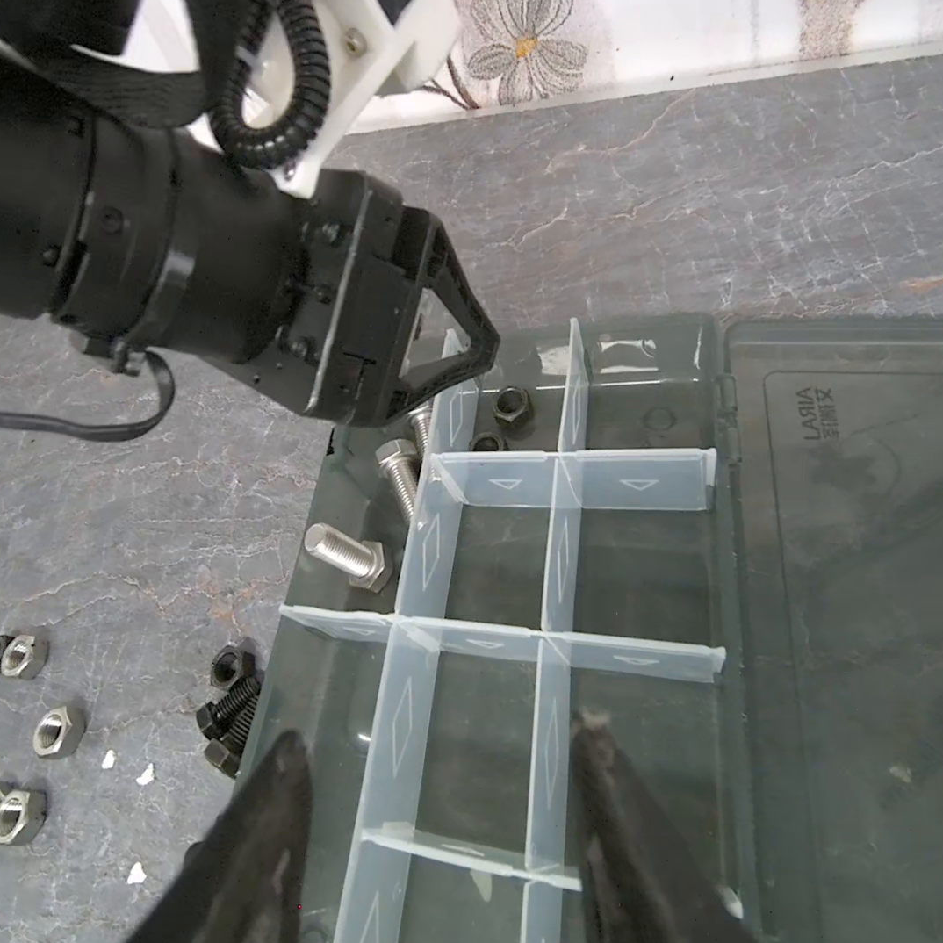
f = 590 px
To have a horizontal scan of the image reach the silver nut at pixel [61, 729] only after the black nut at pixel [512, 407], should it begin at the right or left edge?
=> right
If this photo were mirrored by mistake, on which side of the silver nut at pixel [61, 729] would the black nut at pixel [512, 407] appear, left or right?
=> left
